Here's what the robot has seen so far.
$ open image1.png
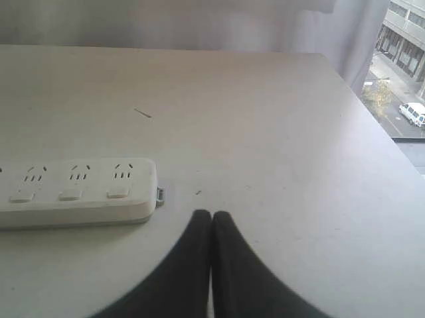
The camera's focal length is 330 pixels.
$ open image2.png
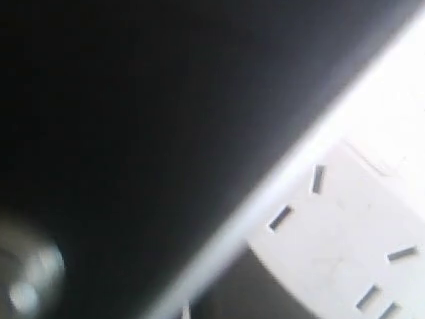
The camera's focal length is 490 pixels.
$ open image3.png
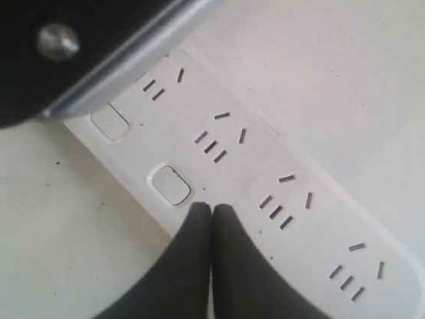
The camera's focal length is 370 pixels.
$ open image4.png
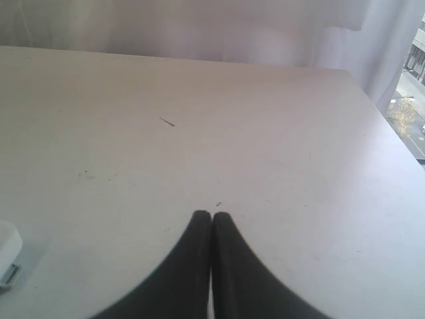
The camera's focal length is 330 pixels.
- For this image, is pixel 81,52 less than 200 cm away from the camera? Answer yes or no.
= Yes.
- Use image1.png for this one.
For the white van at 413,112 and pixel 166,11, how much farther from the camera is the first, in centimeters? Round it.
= 129
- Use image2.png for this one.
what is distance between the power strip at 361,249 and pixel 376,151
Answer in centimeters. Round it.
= 3
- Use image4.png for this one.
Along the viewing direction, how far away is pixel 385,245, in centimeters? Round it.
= 31
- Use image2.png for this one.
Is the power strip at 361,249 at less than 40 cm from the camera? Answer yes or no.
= Yes.
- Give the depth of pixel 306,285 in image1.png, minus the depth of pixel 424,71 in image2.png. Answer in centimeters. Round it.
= 11
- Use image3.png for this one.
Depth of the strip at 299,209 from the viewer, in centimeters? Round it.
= 19
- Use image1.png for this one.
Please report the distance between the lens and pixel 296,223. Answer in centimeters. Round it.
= 31
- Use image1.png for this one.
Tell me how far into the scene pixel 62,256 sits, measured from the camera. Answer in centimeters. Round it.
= 28
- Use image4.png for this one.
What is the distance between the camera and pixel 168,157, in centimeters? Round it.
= 41
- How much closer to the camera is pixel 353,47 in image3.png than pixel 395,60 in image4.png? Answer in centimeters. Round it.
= 46
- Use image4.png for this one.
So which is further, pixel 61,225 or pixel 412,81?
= pixel 412,81
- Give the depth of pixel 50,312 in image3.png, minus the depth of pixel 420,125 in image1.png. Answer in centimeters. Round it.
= -168
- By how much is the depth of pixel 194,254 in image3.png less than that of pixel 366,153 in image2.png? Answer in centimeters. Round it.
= 5
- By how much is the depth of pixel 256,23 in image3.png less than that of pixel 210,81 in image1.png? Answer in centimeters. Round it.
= 35
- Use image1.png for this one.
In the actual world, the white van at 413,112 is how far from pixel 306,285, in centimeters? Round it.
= 205
